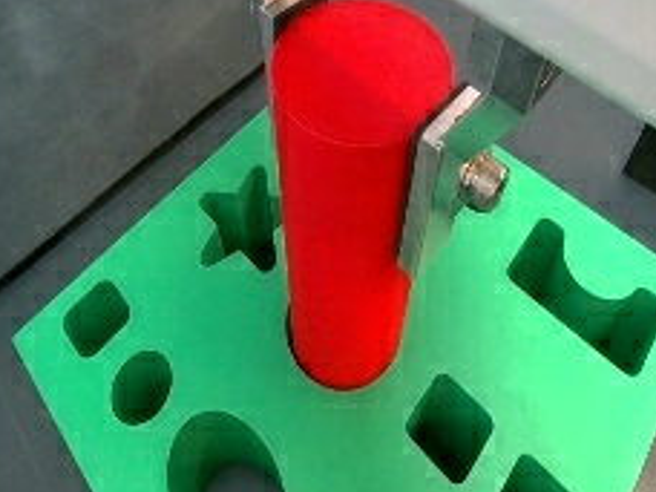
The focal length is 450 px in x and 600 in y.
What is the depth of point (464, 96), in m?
0.114
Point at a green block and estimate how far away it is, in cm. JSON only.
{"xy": [484, 487], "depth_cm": 17.0}
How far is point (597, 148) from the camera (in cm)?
31.5
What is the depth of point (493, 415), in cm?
18.2
